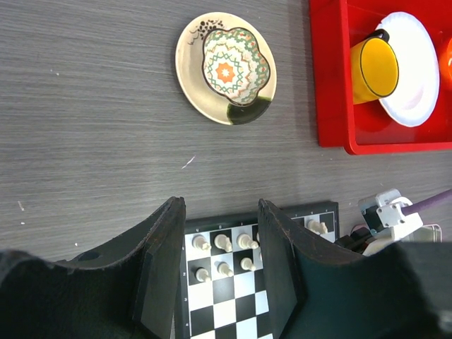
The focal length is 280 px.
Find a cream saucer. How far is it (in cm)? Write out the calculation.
Location: (212, 105)
Edge pixels: (199, 16), (252, 120)
Size in the image = sqrt((252 - 199)^2 + (120 - 16)^2) = 117 px
Physical size ≈ 14.9 cm
Depth = focal length * physical size / size in the image = 280 * 14.9 / 117 = 35.7 cm
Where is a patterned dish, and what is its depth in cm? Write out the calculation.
Location: (236, 70)
Edge pixels: (202, 66), (268, 66)
Size in the image = 268 - 202 = 66 px
Physical size ≈ 8.8 cm
Depth = focal length * physical size / size in the image = 280 * 8.8 / 66 = 37.3 cm
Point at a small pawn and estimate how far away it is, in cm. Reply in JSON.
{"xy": [222, 241], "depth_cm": 35.2}
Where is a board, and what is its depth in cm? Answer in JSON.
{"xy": [227, 307], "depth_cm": 36.4}
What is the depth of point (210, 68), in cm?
36.2
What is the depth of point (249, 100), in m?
0.358
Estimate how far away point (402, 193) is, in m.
0.566
